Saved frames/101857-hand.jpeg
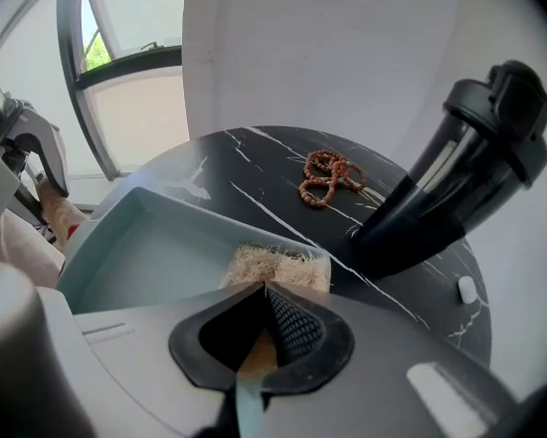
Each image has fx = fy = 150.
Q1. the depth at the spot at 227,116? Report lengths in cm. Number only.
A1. 49.5

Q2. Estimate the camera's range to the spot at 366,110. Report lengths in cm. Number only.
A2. 52.0

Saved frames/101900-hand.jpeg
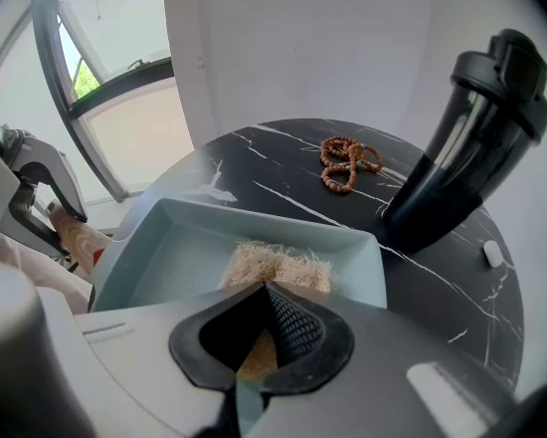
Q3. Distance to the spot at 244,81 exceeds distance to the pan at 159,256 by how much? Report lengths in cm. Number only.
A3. 27.9

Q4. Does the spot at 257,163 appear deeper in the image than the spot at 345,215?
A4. yes

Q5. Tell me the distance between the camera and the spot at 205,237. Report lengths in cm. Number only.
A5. 13.9

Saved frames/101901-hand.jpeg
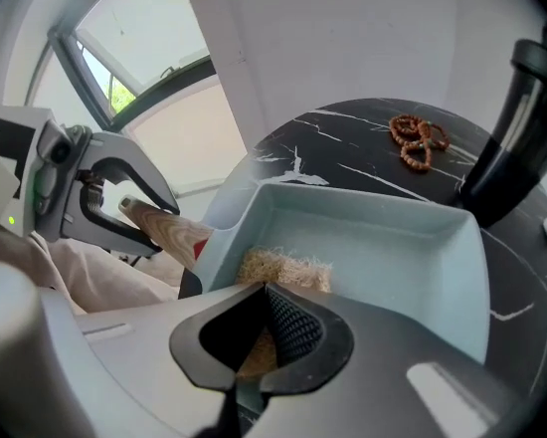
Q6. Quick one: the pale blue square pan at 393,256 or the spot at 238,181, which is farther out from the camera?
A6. spot at 238,181

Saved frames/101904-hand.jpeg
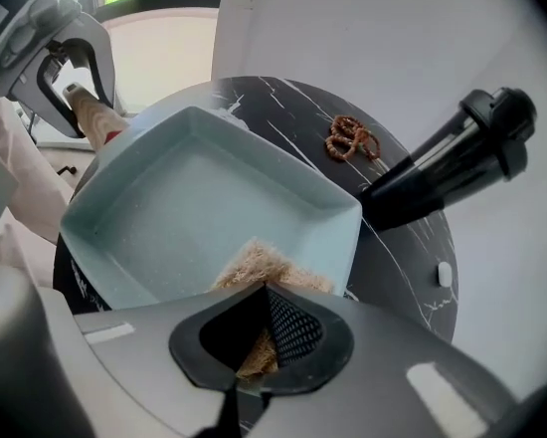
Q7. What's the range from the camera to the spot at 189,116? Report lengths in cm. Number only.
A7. 12.7

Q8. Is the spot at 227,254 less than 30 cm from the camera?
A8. yes

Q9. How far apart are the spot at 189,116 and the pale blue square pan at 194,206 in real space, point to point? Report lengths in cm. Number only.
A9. 10.1

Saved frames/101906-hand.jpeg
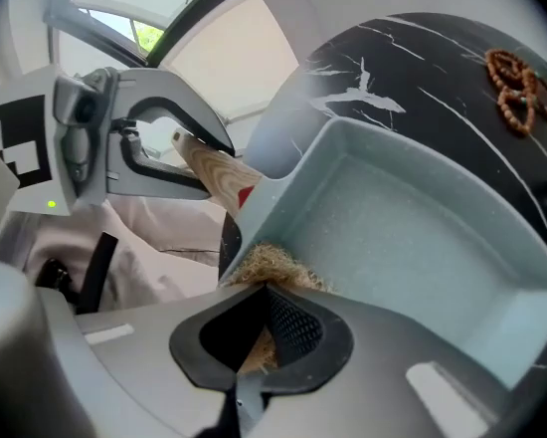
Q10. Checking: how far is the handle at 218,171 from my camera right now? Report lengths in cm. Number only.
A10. 10.8

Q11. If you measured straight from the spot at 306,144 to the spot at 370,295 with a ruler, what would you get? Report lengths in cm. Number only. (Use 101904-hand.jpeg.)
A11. 20.9

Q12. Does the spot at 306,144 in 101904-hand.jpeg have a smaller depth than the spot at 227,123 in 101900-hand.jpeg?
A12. yes

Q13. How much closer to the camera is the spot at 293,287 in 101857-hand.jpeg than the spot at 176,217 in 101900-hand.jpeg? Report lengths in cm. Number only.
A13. 3.6

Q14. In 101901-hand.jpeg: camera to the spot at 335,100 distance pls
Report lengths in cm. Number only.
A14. 47.0

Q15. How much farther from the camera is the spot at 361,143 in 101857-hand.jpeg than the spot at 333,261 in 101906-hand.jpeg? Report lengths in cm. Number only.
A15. 55.1

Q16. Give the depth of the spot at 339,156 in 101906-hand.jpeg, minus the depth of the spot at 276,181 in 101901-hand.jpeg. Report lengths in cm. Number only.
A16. -8.6

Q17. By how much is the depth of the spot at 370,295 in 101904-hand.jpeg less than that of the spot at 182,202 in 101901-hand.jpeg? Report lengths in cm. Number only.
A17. 111.1

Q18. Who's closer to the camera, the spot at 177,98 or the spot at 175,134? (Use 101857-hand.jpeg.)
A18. spot at 177,98

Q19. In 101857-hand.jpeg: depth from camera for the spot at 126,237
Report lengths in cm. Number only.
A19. 11.6

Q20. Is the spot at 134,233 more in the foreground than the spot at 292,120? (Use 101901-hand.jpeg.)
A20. yes

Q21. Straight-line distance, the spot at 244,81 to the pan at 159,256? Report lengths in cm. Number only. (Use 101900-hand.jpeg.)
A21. 58.6

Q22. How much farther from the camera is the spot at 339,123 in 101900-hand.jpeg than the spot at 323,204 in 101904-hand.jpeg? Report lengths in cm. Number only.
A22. 21.1

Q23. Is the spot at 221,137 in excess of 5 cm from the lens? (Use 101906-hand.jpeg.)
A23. yes

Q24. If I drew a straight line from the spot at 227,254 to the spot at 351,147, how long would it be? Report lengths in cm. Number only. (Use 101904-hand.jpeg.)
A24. 24.1

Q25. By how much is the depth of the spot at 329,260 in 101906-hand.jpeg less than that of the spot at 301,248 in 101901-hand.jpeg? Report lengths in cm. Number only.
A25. 3.1

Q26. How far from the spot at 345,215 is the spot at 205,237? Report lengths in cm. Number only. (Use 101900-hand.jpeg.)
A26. 15.6

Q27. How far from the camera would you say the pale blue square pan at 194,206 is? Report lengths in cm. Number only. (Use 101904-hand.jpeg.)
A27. 12.0

